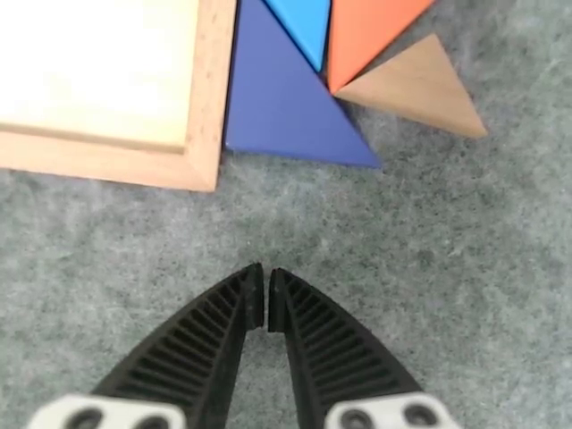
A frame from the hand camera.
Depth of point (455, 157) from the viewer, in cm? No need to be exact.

14

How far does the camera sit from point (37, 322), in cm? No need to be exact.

12

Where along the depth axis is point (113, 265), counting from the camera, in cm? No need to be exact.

12

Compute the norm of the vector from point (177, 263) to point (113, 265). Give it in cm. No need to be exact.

2

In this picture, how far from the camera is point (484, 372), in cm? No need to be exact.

15

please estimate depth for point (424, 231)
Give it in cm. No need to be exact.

14

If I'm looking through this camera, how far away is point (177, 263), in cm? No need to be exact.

13

